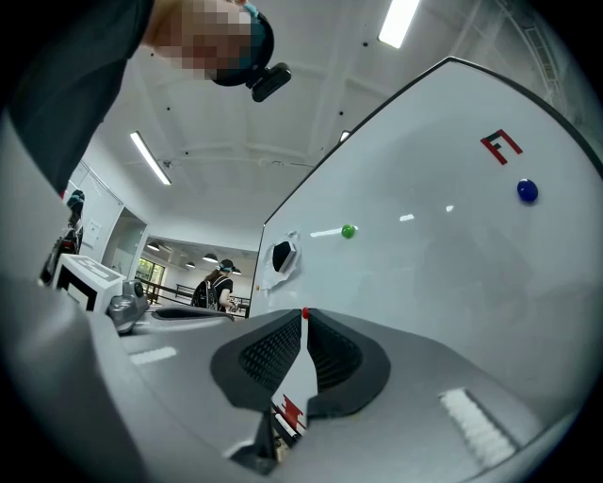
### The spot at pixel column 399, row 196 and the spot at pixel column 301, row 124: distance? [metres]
about 2.588 metres

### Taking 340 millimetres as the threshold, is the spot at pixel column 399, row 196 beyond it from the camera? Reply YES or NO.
NO

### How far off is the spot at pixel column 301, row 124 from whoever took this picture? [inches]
about 79.6 inches

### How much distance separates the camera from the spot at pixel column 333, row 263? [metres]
about 0.318 metres

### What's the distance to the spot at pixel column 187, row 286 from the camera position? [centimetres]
about 428.2 centimetres

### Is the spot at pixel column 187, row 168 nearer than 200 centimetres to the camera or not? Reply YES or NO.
NO

